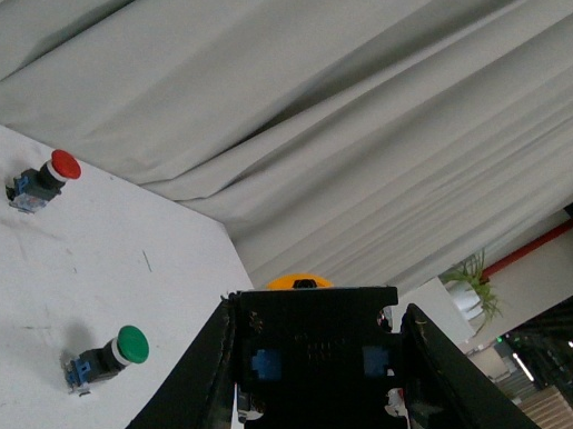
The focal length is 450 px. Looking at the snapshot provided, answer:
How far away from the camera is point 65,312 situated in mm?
461

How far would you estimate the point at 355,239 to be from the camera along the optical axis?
1343 millimetres

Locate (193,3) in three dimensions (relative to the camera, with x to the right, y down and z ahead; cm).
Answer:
(-10.2, -23.0, 47.6)

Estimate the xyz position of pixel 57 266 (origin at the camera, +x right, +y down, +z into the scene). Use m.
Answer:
(-0.257, 0.058, 0.488)

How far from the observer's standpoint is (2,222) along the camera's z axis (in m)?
0.45

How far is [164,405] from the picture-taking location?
6.7cm

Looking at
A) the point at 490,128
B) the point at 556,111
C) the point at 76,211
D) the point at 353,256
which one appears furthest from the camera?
the point at 353,256

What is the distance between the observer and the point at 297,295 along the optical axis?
0.09m

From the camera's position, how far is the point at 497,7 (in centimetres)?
71.5

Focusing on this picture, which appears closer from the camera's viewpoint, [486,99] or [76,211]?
[76,211]

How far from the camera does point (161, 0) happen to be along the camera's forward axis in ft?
1.49

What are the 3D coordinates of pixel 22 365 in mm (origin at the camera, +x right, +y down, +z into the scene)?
(-232, 133, 382)

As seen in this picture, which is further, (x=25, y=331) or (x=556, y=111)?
(x=556, y=111)

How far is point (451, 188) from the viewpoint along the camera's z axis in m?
1.32

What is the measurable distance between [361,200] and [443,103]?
0.28m

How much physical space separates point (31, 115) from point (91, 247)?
0.589 ft

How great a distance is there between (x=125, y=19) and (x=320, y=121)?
44.6 centimetres

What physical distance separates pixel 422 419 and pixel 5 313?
1.389 feet

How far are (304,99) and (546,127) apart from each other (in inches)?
33.37

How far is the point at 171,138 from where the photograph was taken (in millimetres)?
680

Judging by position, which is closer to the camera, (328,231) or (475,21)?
(475,21)

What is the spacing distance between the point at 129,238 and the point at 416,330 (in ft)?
2.06

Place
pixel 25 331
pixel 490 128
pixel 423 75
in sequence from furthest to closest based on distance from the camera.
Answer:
pixel 490 128
pixel 423 75
pixel 25 331
